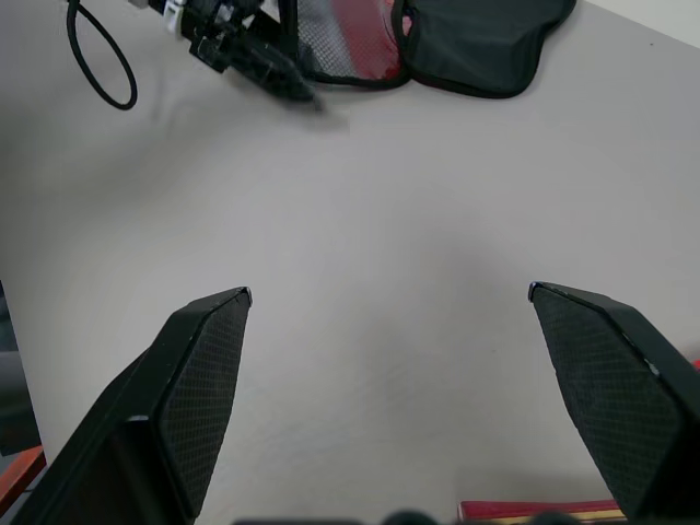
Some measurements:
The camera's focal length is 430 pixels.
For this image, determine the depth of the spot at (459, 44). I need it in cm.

38.5

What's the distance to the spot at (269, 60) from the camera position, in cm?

32.0

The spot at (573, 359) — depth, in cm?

8.5

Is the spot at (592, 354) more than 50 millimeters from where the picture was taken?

Yes.

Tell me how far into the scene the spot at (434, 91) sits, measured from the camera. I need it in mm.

371

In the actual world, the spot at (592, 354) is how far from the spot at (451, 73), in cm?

33.8

